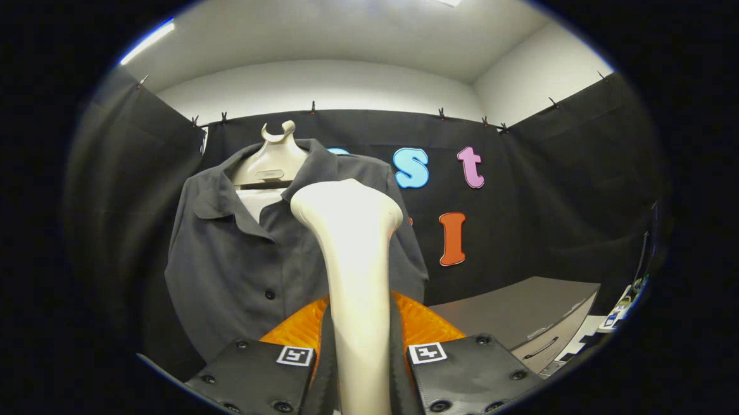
| the shirt at (237, 258) to the garment steamer at (354, 277) straight line | 250 mm |
| sensor-to-garment steamer at (354, 277) distance | 113 mm |
| the surface at (322, 95) → the surface at (293, 274) length | 2010 mm |
| the surface at (517, 298) z distance from camera | 452 mm |
| distance between the surface at (290, 221) and the surface at (370, 104) | 1910 mm |
| the surface at (327, 331) → the surface at (517, 298) length | 650 mm |
